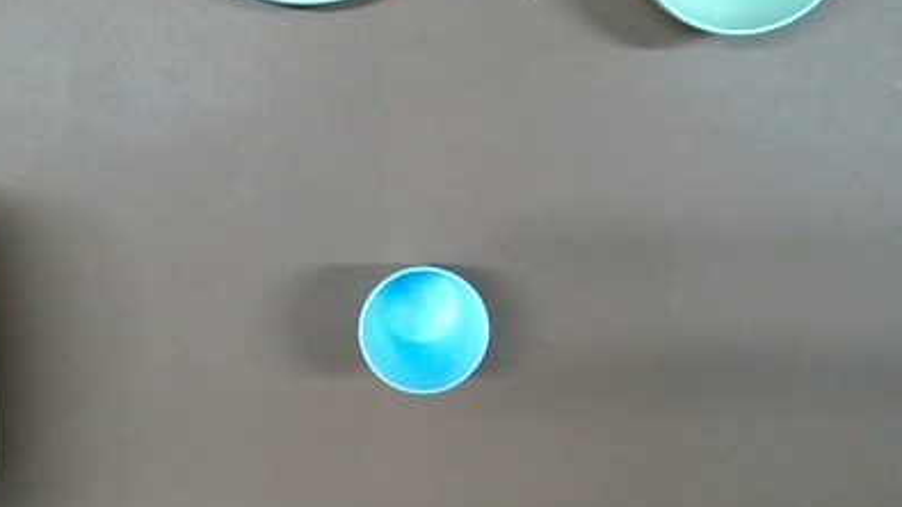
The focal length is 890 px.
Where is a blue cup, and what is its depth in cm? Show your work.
Location: (423, 320)
Endpoints: (359, 331), (487, 331)
Span in pixels = 487 - 359 = 128 px
Actual span ≈ 8.1 cm
Depth = focal length · actual span / span in pixels = 890 · 8.1 / 128 = 56.3 cm
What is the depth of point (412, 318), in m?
0.60
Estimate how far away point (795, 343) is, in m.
0.61
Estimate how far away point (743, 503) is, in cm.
62.7
